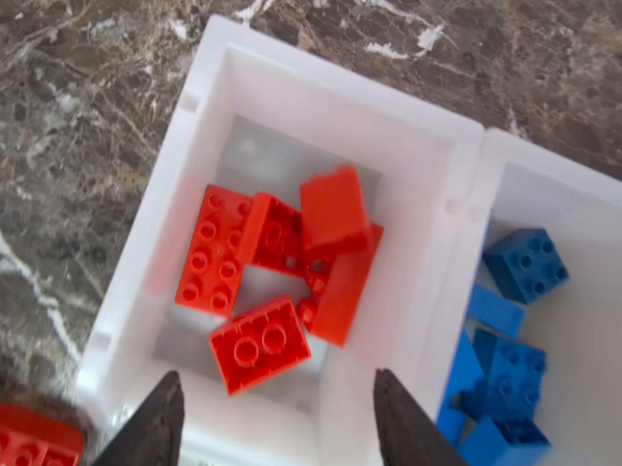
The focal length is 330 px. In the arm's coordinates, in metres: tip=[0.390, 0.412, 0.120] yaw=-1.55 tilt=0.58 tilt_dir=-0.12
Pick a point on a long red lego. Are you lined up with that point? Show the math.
Long red lego: at (259, 345)
Spot straight below the gripper: (263, 320)
Error right in the image ≈ -0.002 m
Error up in the image ≈ -0.012 m
Image right, in the arm's axes = (cos(yaw), sin(yaw)) = (cos(-1.55), sin(-1.55)) = (0.021, -1.000)
Image up, in the arm's axes = (-sin(yaw), cos(yaw)) = (1.000, 0.021)
Move = error right × image right + error up × image up = -0.002 × (0.021, -1.000) + (-0.012) × (1.000, 0.021) = (-0.012, 0.002) m
Target = tip + move = (0.390, 0.412) + (-0.012, 0.002) = (0.378, 0.414) m
Distance to move = √((-0.012)² + 0.002²) = 0.012 m
Lined up (within 0.02 m)? 0.012 < 0.02, so yes
